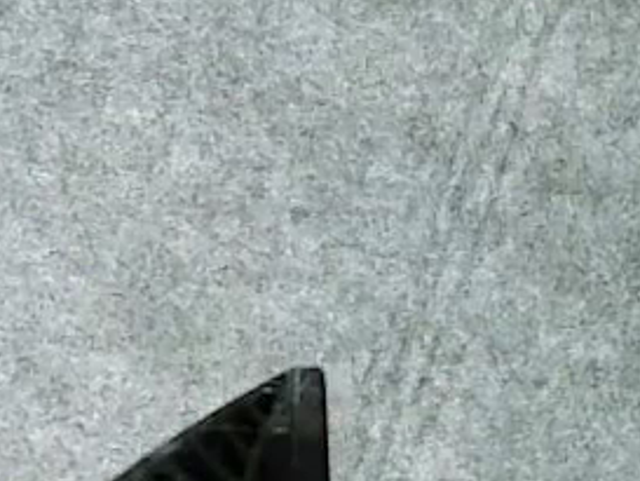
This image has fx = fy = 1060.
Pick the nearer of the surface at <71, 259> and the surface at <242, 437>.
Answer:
The surface at <242, 437> is closer to the camera.
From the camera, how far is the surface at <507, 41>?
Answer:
Maybe 25.2 centimetres.
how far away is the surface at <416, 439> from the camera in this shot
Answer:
Roughly 26.2 centimetres.
